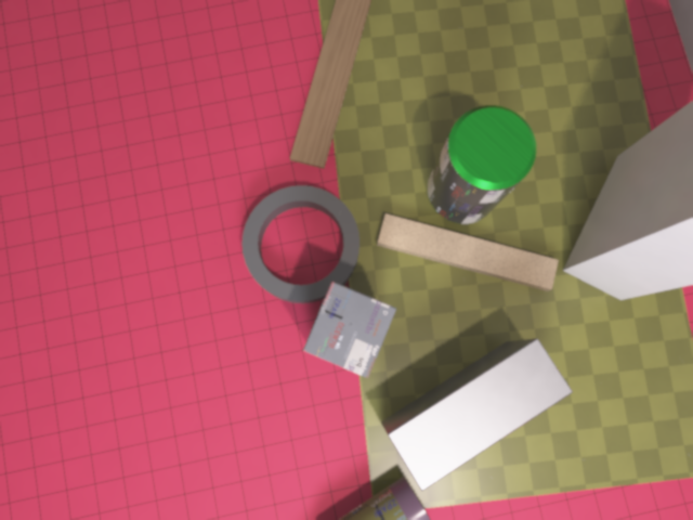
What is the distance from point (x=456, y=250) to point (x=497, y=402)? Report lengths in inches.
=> ~5.9 inches
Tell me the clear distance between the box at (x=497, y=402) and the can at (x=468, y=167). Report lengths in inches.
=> ~4.4 inches
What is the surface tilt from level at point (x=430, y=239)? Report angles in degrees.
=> ~0°
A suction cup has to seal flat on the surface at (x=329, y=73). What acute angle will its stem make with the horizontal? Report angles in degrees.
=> ~90°
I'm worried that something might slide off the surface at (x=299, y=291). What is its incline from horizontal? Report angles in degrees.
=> ~0°
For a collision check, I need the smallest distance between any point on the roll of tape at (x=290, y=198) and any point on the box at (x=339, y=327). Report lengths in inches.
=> ~0.2 inches
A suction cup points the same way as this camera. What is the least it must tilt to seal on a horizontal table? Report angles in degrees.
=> ~9°
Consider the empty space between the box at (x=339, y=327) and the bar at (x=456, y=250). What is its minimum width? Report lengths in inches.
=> ~2.4 inches
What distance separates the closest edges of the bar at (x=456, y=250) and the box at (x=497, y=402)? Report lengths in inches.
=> ~2.1 inches
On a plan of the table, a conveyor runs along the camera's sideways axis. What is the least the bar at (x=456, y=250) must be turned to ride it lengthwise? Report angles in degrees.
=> ~15°
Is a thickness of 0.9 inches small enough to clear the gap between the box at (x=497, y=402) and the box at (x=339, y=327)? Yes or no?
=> yes
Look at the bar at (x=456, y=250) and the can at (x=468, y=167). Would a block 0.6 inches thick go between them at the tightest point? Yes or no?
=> no
